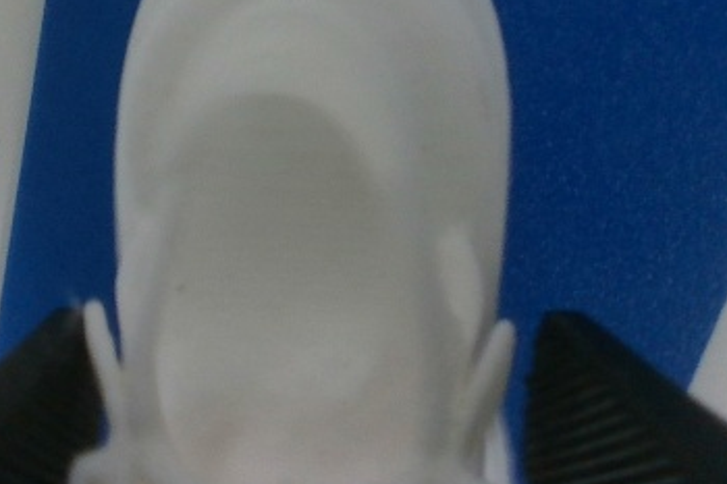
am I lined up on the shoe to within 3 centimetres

yes

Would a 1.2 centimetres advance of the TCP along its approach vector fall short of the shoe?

yes

